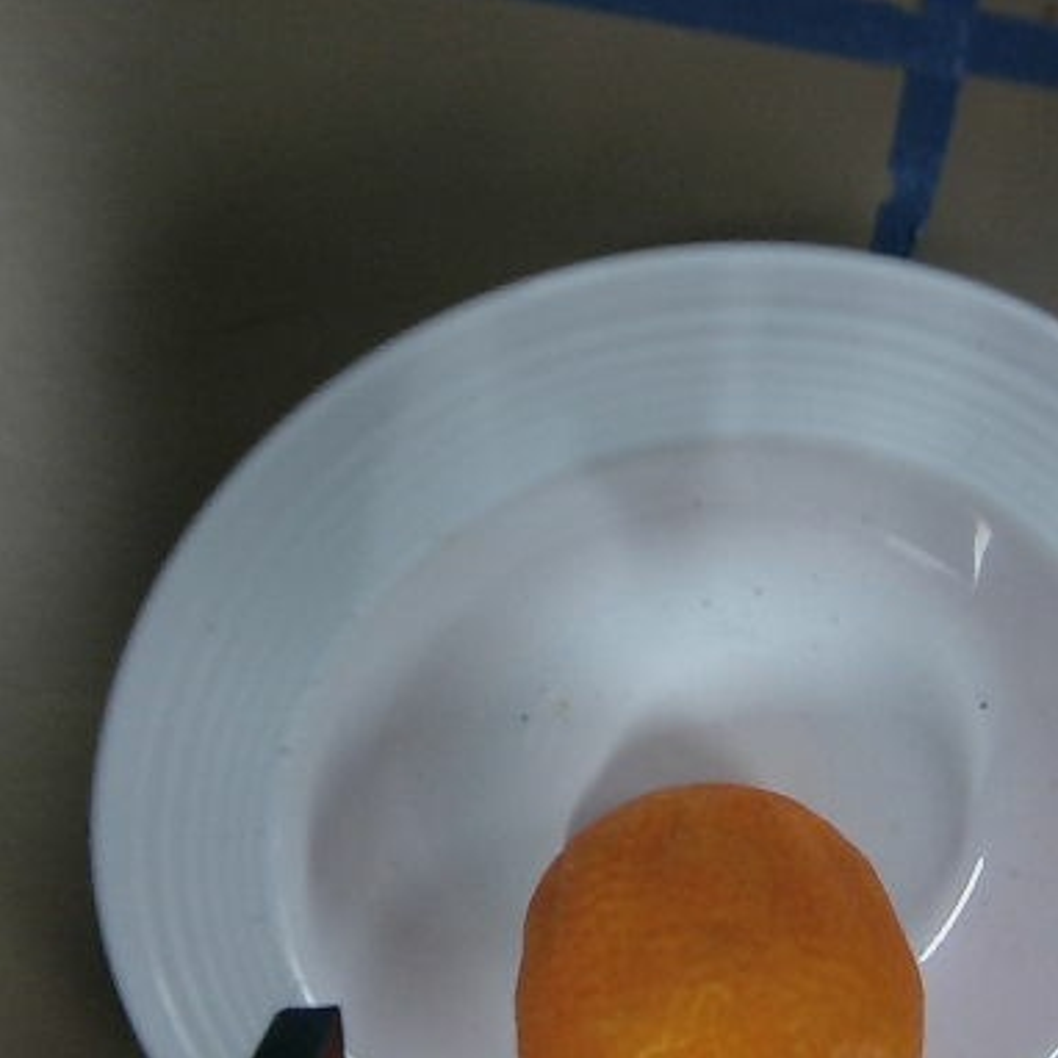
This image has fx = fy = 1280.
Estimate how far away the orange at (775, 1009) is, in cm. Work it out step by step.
Physical size ≈ 6.7 cm
Endpoints: (516, 1009), (920, 1009)
Size in the image = 920 - 516 = 404 px
Depth = focal length × physical size / size in the image = 1280 × 6.7 / 404 = 21.2 cm
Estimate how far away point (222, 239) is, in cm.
22.1
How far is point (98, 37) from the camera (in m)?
0.21
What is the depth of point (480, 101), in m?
0.22
